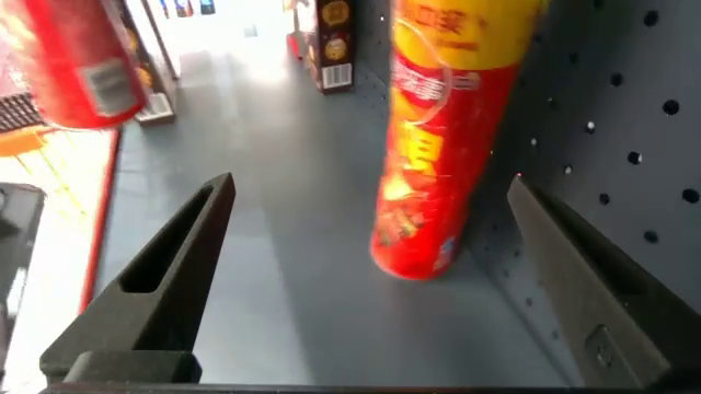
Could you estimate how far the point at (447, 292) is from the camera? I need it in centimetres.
27.5 centimetres
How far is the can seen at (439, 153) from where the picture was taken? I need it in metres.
0.200 metres
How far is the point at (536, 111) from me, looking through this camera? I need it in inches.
8.2 inches
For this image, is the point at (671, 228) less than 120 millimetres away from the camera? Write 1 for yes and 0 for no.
0
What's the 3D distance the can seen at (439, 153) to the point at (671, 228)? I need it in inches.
4.3 inches
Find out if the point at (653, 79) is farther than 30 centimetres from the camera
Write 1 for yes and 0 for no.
0
